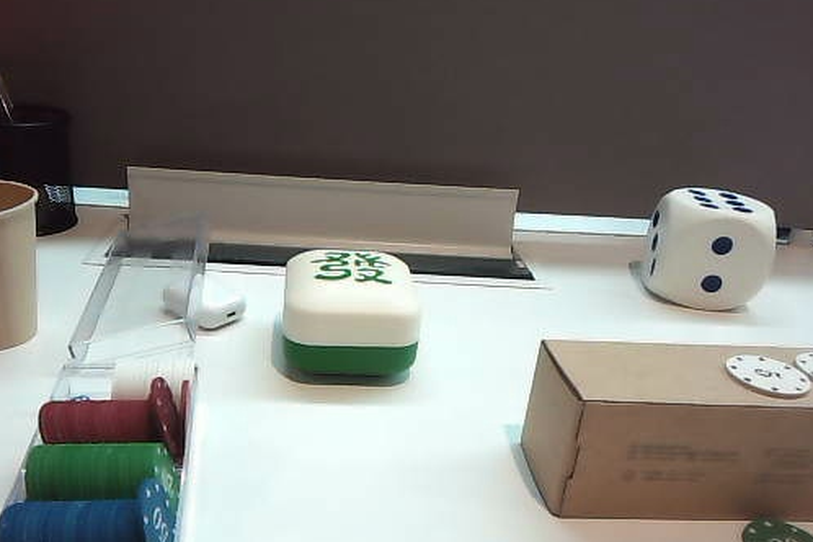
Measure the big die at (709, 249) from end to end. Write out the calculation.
Real size ≈ 10.2 cm
Endpoints: (699, 306), (720, 189)
Apparent size = √((720 − 699)² + (306 − 189)²) = 119 px
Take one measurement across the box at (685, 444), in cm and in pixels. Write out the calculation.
Real size ≈ 8.9 cm
Endpoints: (684, 519), (688, 346)
Apparent size = √((688 − 684)² + (519 − 346)²) = 173 px
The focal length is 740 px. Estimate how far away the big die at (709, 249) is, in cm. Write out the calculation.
Depth = focal length × real size ÷ apparent size = 740 × 10.2 ÷ 119 = 63.4 cm
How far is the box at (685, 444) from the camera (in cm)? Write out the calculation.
Depth = focal length × real size ÷ apparent size = 740 × 8.9 ÷ 173 = 38.1 cm
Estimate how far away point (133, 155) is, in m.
0.71
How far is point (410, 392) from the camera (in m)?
0.47
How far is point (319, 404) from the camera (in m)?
0.45
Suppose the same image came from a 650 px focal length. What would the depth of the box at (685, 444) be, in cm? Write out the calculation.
Depth = focal length × real size ÷ apparent size = 650 × 8.9 ÷ 173 = 33.4 cm
